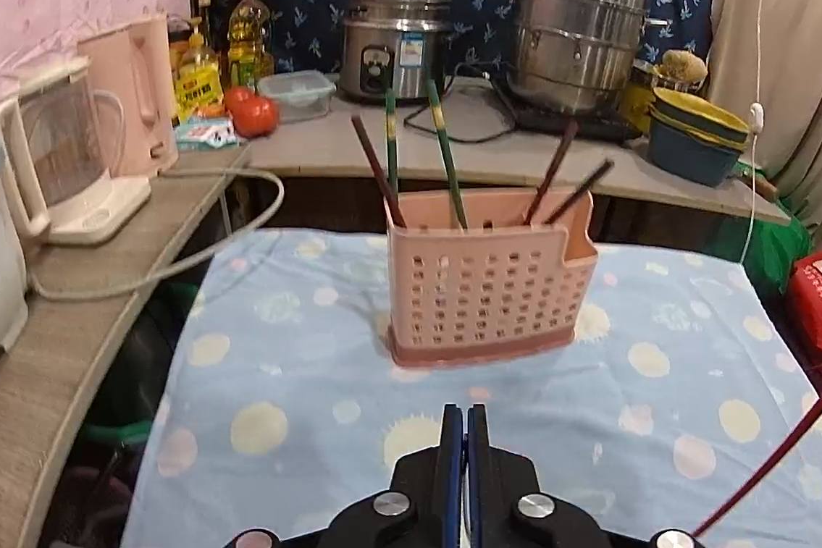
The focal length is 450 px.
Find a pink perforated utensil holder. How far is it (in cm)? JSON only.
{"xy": [498, 289], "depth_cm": 37.1}
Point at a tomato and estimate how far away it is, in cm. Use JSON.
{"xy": [256, 116], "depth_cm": 69.6}
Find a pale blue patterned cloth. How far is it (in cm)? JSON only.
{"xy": [289, 413], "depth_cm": 35.4}
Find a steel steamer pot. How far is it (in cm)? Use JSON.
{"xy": [582, 18], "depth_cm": 70.1}
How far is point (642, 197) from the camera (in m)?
0.727
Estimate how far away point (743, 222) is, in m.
0.877
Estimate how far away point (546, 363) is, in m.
0.427
